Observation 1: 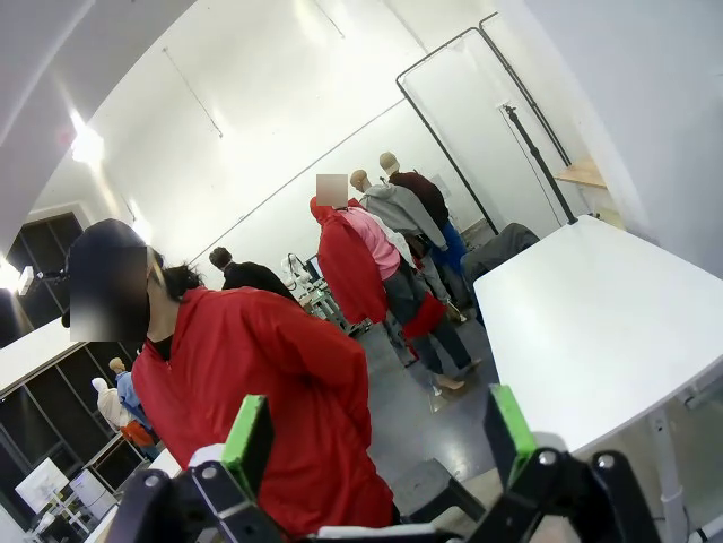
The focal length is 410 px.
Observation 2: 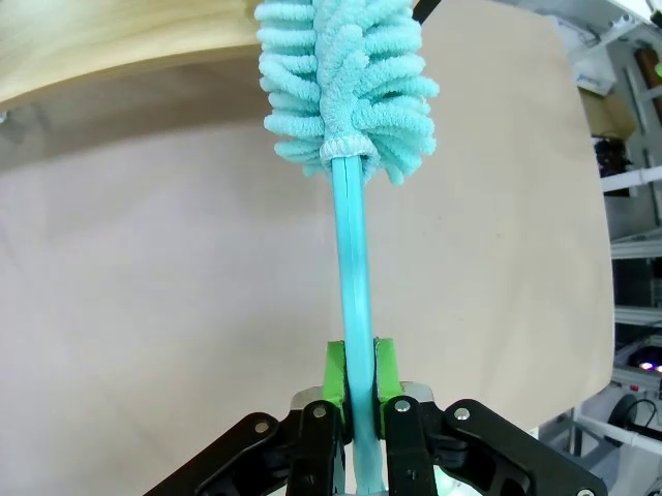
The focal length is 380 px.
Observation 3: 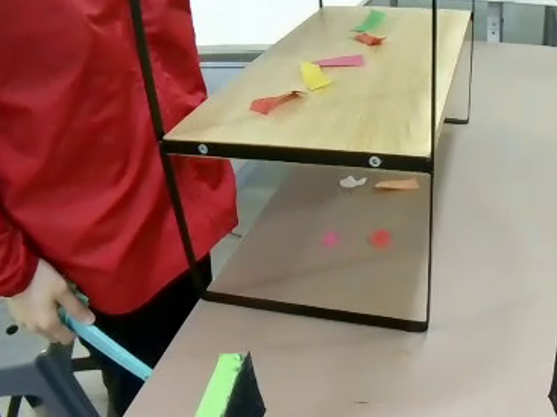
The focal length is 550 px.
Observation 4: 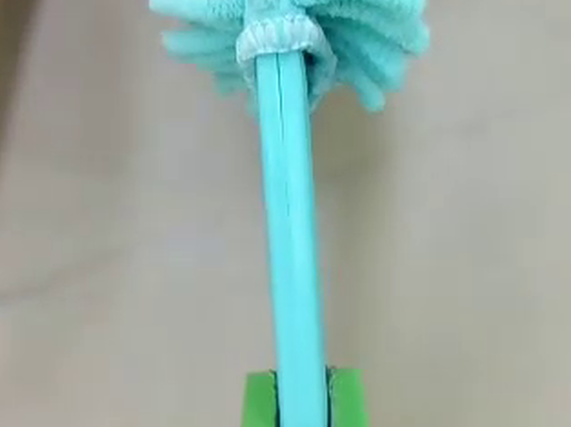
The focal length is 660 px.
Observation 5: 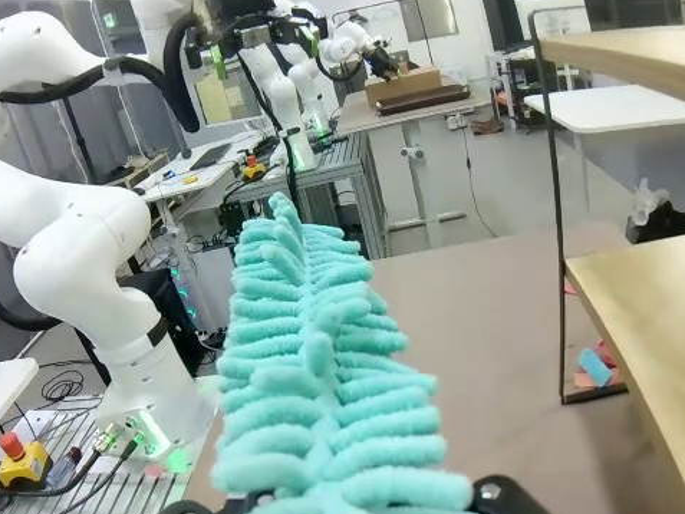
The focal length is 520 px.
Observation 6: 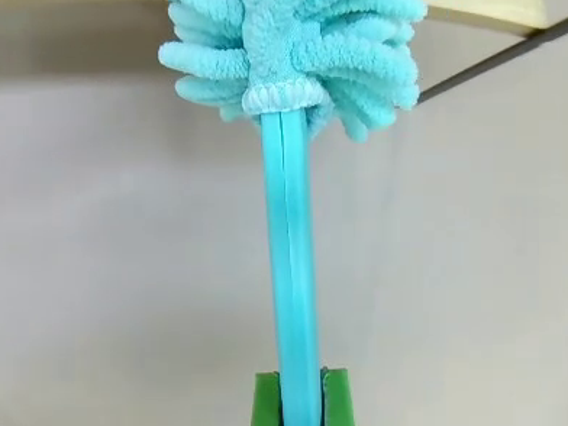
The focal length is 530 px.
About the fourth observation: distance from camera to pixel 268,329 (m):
0.36
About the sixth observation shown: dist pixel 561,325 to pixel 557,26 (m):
0.28
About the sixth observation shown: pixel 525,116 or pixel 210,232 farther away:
pixel 525,116
